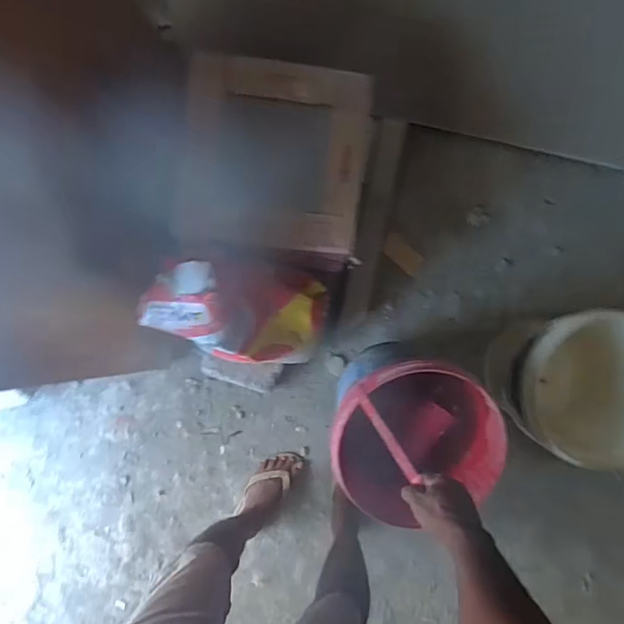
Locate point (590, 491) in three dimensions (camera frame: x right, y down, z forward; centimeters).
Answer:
(76.8, 49.8, 133.4)

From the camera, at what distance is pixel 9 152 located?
2.274ft

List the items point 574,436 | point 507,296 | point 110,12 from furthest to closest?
point 507,296
point 574,436
point 110,12

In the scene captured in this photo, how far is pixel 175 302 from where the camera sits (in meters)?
0.778

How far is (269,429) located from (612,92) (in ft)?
3.710

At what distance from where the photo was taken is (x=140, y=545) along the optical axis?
1251 millimetres

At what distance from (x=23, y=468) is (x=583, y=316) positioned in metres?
1.340

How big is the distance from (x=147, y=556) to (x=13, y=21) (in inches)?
45.11

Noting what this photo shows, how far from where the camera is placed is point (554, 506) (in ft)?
4.467

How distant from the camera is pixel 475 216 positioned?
126.6 centimetres

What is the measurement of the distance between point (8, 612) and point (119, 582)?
0.908 feet

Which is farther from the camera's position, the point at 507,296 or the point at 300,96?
the point at 507,296

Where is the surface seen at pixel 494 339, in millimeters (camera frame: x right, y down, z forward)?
(473, 75, 1299)

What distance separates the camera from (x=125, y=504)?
125.3 cm

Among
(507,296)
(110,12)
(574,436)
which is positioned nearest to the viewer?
(110,12)

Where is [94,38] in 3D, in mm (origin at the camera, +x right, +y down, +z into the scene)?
(-315, -393, 779)

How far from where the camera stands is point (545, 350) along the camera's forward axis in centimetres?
97.1

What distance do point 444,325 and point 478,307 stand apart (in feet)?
0.330

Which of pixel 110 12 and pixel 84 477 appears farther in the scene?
pixel 84 477

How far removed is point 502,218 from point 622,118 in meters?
0.328

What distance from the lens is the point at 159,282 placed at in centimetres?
80.2

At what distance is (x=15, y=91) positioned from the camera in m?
0.697
